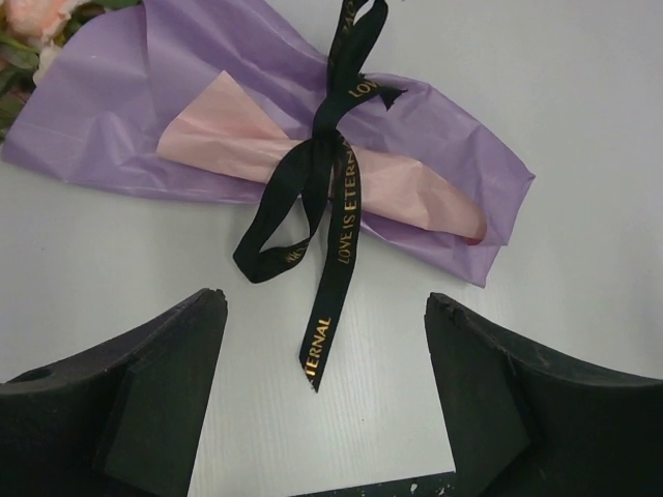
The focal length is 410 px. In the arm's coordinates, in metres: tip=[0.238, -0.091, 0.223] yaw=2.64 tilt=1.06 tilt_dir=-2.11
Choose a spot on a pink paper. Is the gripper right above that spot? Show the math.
Pink paper: at (222, 135)
Spot straight below the gripper: (309, 314)
Gap right in the image ≈ -0.067 m
Gap up in the image ≈ 0.128 m
Image right, in the arm's axes = (cos(yaw), sin(yaw)) = (cos(2.64), sin(2.64)) = (-0.877, 0.481)
Image up, in the arm's axes = (-sin(yaw), cos(yaw)) = (-0.481, -0.877)
Move = gap right × image right + gap up × image up = -0.067 × (-0.877, 0.481) + 0.128 × (-0.481, -0.877) = (-0.003, -0.144) m
Target = tip + move = (0.238, -0.091) + (-0.003, -0.144) = (0.235, -0.235) m
Distance to move = √((-0.003)² + (-0.144)²) = 0.144 m
Lined up (within 0.02 m)? 0.144 ≥ 0.02, so no
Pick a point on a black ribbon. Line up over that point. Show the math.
Black ribbon: at (305, 171)
Spot straight below the gripper: (309, 314)
Gap right in the image ≈ -0.006 m
Gap up in the image ≈ 0.102 m
Image right, in the arm's axes = (cos(yaw), sin(yaw)) = (cos(2.64), sin(2.64)) = (-0.877, 0.481)
Image up, in the arm's axes = (-sin(yaw), cos(yaw)) = (-0.481, -0.877)
Move = gap right × image right + gap up × image up = -0.006 × (-0.877, 0.481) + 0.102 × (-0.481, -0.877) = (-0.044, -0.092) m
Target = tip + move = (0.238, -0.091) + (-0.044, -0.092) = (0.194, -0.183) m
Distance to move = √((-0.044)² + (-0.092)²) = 0.102 m
Lined up before moving (within 0.02 m)? 0.102 ≥ 0.02, so no
